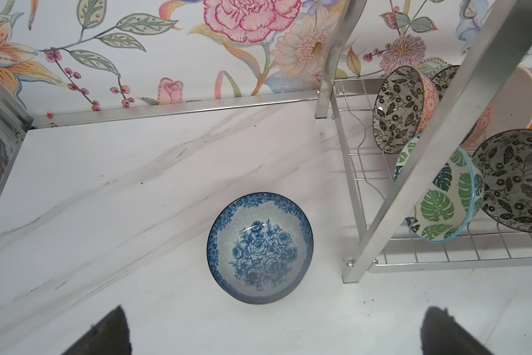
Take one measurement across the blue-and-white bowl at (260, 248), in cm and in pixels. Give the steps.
Actual size ≈ 11.6 cm
Edges: (214, 220), (305, 273)
Apparent size = √((305 - 214)² + (273 - 220)²) = 105 px
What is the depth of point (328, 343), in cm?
34.3
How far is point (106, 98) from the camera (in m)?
0.542
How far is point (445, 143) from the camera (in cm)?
17.1
